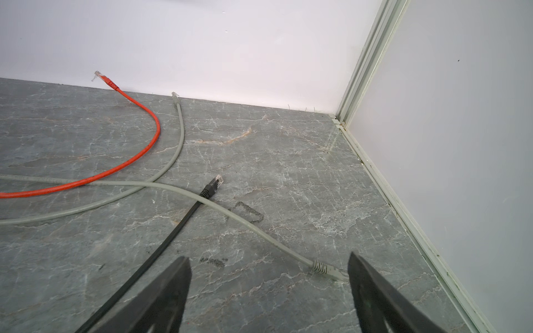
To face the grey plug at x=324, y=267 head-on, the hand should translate 6cm right and 10cm down.
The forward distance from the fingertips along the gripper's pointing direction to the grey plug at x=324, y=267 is 7cm.
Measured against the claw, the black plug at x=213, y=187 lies left.
